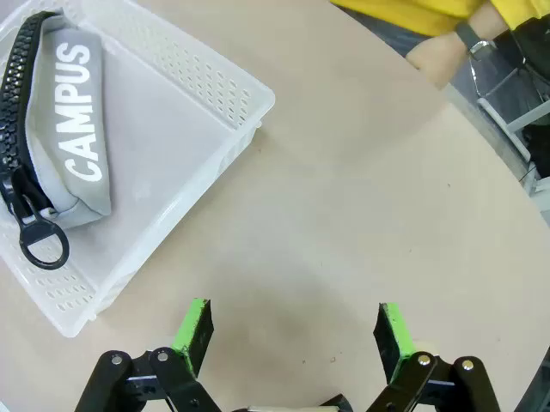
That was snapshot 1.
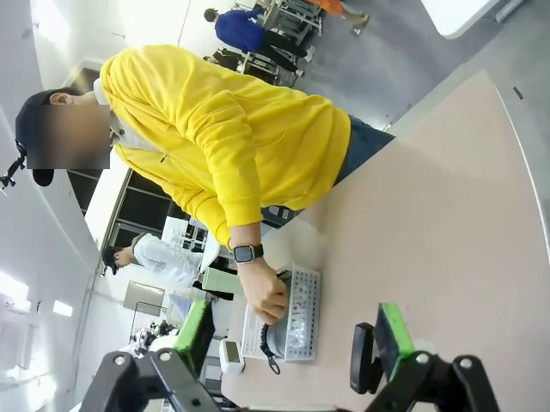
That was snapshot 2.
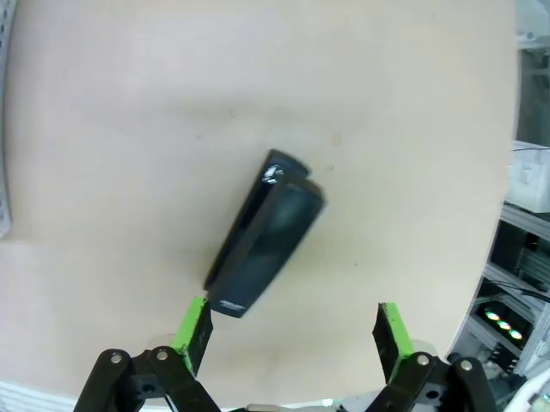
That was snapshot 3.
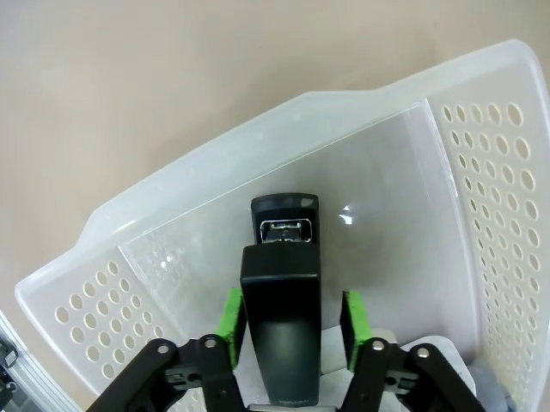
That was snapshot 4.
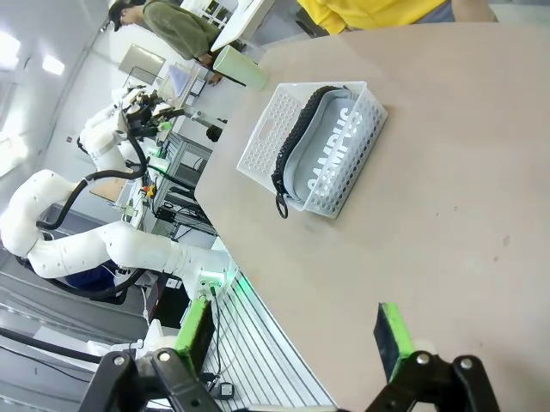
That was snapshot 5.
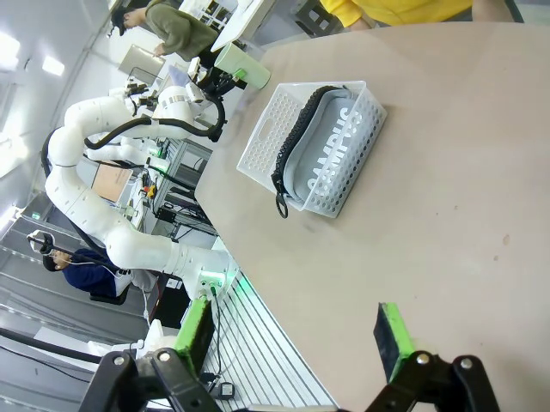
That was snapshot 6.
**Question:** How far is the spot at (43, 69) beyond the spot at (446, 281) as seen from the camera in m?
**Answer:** 2.192 m

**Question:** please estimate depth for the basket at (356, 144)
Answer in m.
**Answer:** 0.450 m

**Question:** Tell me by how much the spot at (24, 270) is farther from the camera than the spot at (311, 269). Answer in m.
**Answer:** 2.293 m

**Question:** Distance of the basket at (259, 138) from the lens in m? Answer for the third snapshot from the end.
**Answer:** 0.150 m

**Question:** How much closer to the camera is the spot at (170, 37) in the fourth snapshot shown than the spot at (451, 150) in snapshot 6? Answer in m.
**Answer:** 0.208 m

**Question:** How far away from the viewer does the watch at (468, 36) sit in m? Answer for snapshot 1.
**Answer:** 0.303 m

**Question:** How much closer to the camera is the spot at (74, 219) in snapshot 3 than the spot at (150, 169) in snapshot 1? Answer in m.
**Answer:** 0.057 m

